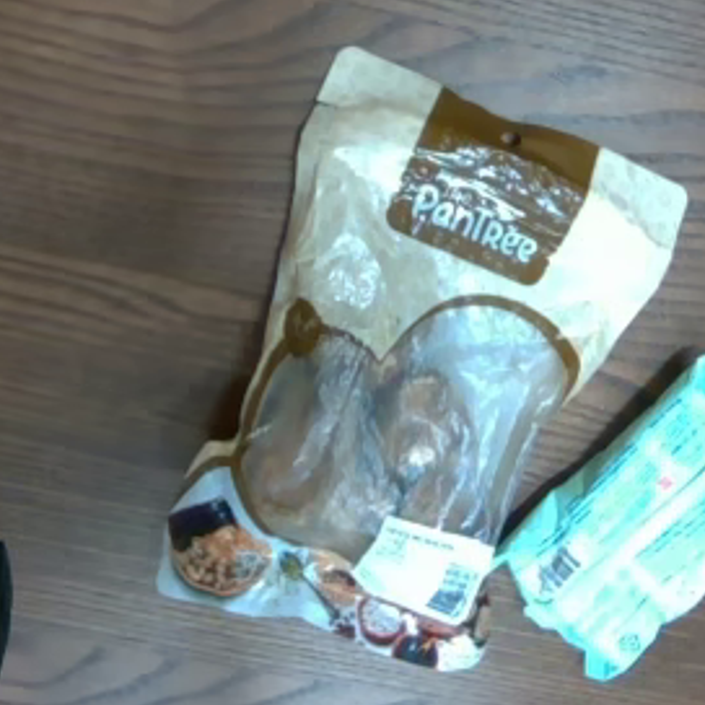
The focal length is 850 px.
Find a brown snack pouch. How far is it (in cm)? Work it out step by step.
Position in the image: (480, 231)
Edges: (313, 623), (514, 126)
Size in pixels = √((514 − 313)² + (623 − 126)²) = 536 px
Actual size ≈ 21.4 cm
Depth = focal length × actual size / size in pixels = 850 × 21.4 / 536 = 33.9 cm
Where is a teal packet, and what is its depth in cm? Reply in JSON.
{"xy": [670, 506], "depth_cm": 34.1}
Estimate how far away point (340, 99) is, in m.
0.337
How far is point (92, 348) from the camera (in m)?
0.345
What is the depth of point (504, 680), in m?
0.374
